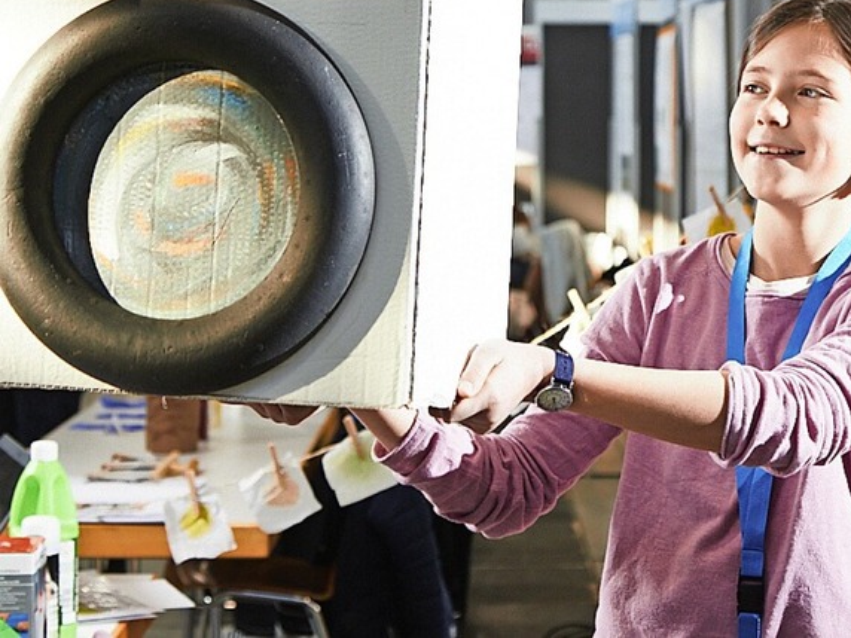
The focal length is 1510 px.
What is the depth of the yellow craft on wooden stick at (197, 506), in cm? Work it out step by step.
Edges: (194, 472), (187, 533)
Physical size ≈ 11.3 cm
Apparent size = sqrt((194 - 187)^2 + (533 - 472)^2) = 61 px
Depth = focal length * physical size / apparent size = 1510 * 11.3 / 61 = 279.7 cm
